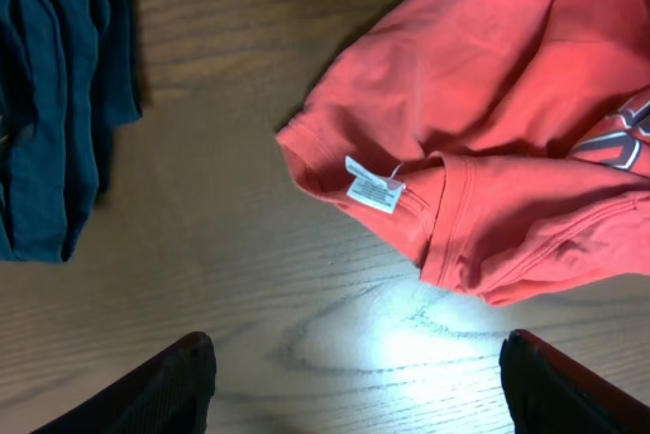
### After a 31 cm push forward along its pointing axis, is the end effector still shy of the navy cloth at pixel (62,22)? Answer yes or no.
no

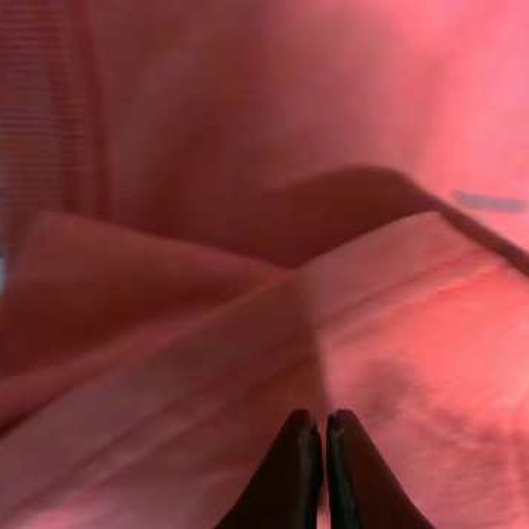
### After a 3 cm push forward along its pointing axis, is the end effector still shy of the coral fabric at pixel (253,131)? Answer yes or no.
yes

